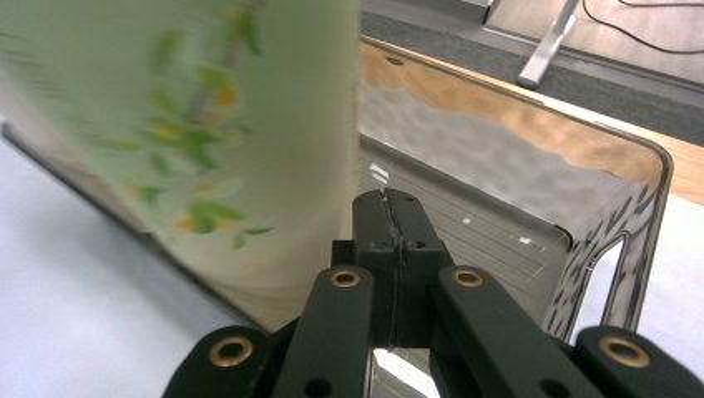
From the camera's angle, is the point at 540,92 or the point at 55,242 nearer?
the point at 55,242

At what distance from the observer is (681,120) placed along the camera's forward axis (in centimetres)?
115.0

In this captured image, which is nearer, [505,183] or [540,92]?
[505,183]

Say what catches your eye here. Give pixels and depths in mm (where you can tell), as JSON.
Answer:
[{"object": "tray", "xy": [532, 208], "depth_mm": 216}, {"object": "green bottle", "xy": [208, 125]}]

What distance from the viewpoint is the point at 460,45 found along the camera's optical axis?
1401 millimetres

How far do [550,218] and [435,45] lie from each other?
1357mm

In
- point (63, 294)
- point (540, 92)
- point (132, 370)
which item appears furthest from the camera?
point (540, 92)

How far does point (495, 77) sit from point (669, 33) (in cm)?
76.8

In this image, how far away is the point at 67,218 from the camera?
227mm

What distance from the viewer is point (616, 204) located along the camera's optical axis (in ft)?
0.569

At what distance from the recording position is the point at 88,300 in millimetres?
197

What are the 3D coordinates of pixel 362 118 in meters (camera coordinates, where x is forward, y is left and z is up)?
(0.250, -0.008, 0.055)

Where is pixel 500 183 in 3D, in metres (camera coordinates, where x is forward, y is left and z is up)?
(0.218, -0.090, 0.009)

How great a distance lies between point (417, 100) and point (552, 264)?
0.396ft

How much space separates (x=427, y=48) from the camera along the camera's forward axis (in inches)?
54.91

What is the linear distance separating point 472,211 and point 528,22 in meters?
1.590

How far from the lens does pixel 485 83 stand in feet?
0.587

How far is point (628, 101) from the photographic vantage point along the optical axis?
1203 mm
